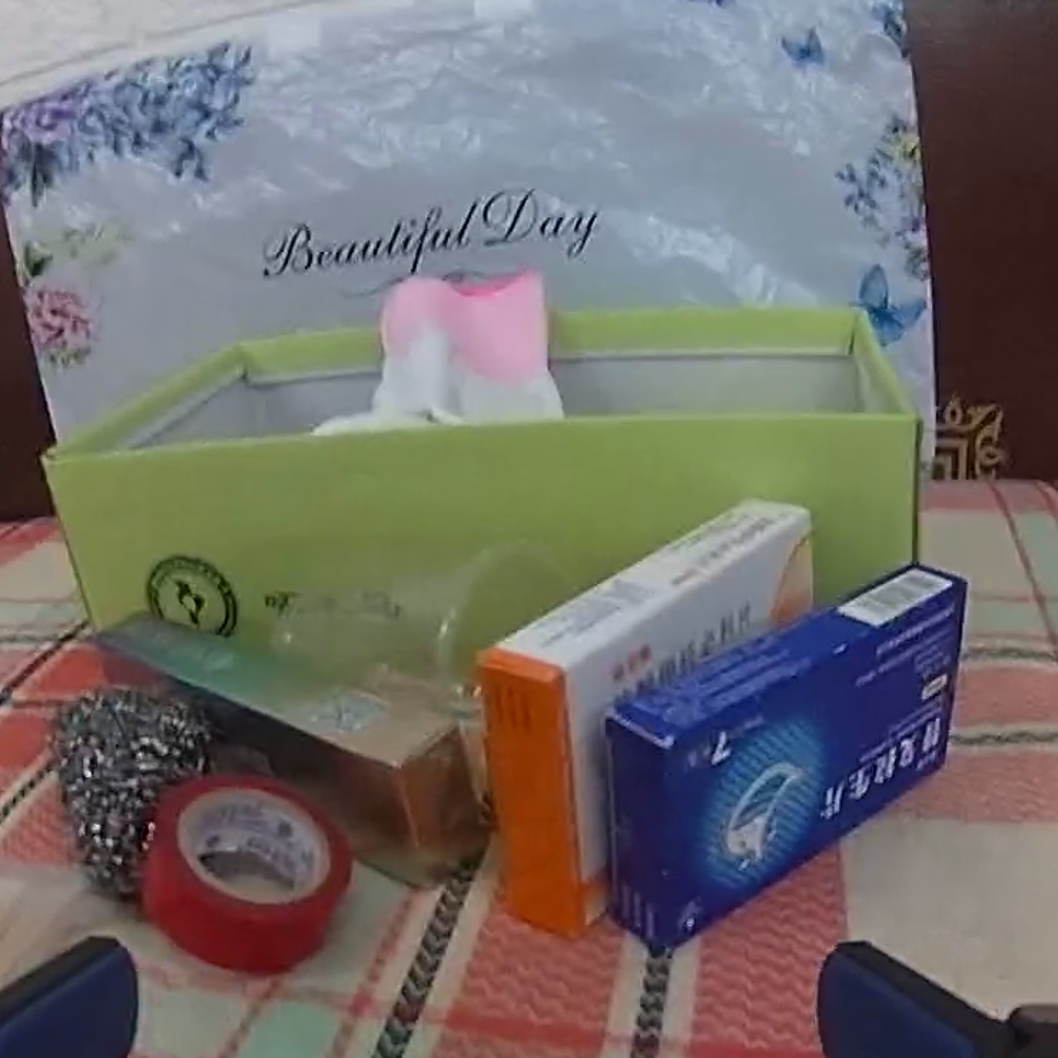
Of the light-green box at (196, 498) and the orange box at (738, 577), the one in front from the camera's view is the orange box.
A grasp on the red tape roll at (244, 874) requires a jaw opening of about 4.5 centimetres.
